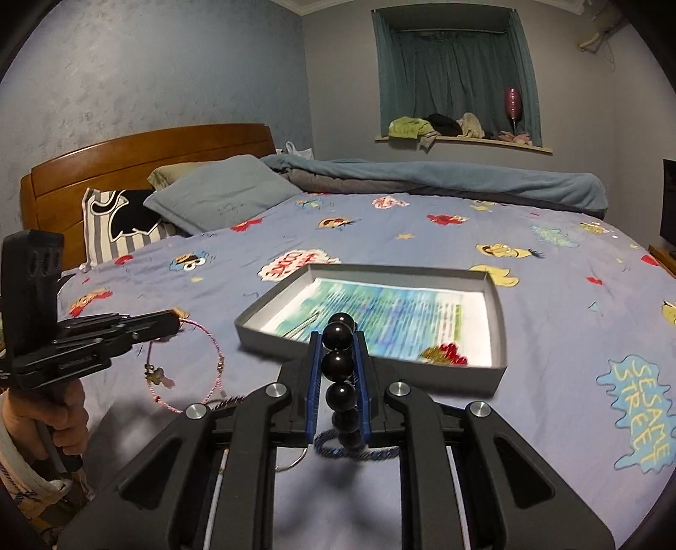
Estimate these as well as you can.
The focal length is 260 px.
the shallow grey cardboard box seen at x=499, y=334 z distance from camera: 22.4 cm
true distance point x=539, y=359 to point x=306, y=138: 253.9 cm
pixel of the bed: x=549, y=339
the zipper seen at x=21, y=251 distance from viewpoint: not in frame
